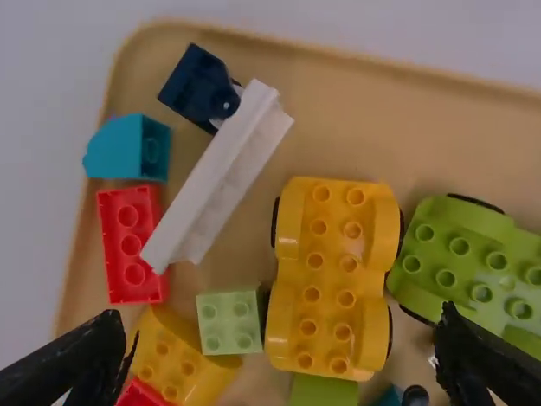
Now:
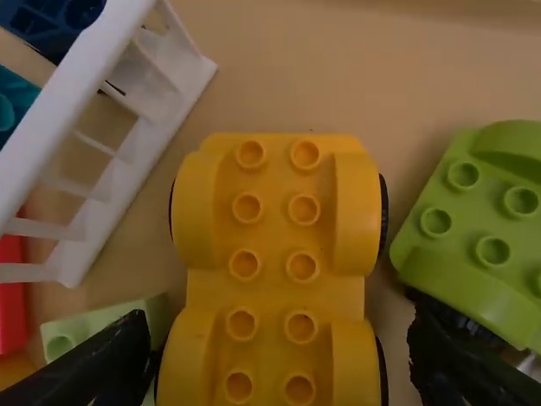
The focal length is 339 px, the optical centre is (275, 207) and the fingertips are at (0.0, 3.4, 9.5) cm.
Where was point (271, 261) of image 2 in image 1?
[331, 259]
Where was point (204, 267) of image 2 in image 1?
[292, 261]
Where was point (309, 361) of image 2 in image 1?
[349, 318]
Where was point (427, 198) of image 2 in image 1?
[406, 246]
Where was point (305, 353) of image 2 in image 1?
[347, 313]
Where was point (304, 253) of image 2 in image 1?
[350, 256]
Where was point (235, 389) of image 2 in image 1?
[305, 330]
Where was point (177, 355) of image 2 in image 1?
[274, 310]
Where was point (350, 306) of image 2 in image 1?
[375, 288]
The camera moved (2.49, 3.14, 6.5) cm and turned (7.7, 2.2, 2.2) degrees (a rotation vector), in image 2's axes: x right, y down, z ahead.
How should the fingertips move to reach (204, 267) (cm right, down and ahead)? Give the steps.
Match in image 1: (292, 261)
Lens distortion: small
With the camera's turn undone = (292, 261) rotated by (-7.7, -2.2, -2.2) degrees = (282, 308)
Shift in x = 282 - 204 = 78 px
Pixels from centre = 282 - 275 = 7 px
Depth = (focal length · move right - pixels from centre · move ahead) / shift = (339 · 2.49 - 7 · 6.5) / 78 = (844.11 - 45.5) / 78 = 798.61 / 78 = 10.2 cm
Right of the camera = (x - centre x) · depth / focal length = (204 - 275) · 10.2 / 339 = -2.1 cm
Down from the camera = (y - centre y) · depth / focal length = (267 - 207) · 10.2 / 339 = 1.8 cm
From the fingertips = (right, down, depth) - fingertips = (-2.1, 1.8, 10.2) - (0.0, 3.4, 9.5) = (-2.1, -1.6, 0.7) cm
Between the fingers? maybe
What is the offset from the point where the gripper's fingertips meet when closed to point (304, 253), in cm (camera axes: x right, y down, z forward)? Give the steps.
Match in image 1: (350, 256)
Lens distortion: small
With the camera's turn undone = (350, 256) rotated by (-7.7, -2.2, -2.2) degrees = (341, 300)
Shift in y = 300 - 253 = 47 px
Pixels from centre = 300 - 207 = 93 px
Depth = (focal length · move down - pixels from centre · move ahead) / shift = (339 · 3.14 - 93 · 6.5) / 47 = (1064.46 - 604.5) / 47 = 459.96 / 47 = 9.8 cm
Right of the camera = (x - centre x) · depth / focal length = (304 - 275) · 9.8 / 339 = 0.8 cm
Down from the camera = (y - centre y) · depth / focal length = (253 - 207) · 9.8 / 339 = 1.3 cm
From the fingertips = (right, down, depth) - fingertips = (0.8, 1.3, 9.8) - (0.0, 3.4, 9.5) = (0.8, -2.1, 0.3) cm
Between the fingers? no
